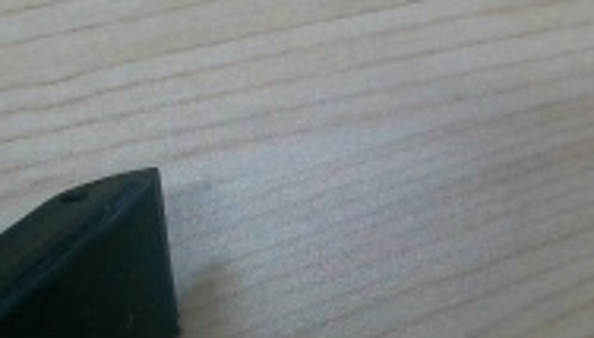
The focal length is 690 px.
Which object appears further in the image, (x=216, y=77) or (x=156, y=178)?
(x=216, y=77)

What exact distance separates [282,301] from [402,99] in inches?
1.52

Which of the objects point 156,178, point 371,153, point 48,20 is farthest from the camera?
point 48,20

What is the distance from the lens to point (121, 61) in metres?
0.13

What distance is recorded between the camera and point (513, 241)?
0.10 meters

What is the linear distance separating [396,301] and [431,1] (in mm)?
55

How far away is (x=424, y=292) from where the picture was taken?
101 millimetres

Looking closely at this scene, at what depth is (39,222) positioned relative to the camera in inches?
3.21

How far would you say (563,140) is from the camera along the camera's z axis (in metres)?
0.11

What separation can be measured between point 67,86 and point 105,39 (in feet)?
0.04

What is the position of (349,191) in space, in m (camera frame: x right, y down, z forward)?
(0.009, 0.004, 0.110)

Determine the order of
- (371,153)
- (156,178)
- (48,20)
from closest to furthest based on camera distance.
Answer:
(156,178)
(371,153)
(48,20)

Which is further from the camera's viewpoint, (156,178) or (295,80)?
(295,80)

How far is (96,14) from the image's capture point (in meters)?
0.13

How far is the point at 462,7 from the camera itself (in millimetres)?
120

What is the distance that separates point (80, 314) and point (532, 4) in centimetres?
8.8

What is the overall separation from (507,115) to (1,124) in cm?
8.4

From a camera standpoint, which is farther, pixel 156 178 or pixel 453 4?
pixel 453 4

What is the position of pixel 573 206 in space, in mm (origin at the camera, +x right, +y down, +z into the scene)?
(43, 6, 102)

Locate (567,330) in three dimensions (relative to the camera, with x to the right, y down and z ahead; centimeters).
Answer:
(3.9, 2.4, 9.4)

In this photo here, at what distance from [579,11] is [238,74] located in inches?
2.41

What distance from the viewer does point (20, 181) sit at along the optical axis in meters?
0.12

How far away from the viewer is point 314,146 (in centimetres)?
11.4
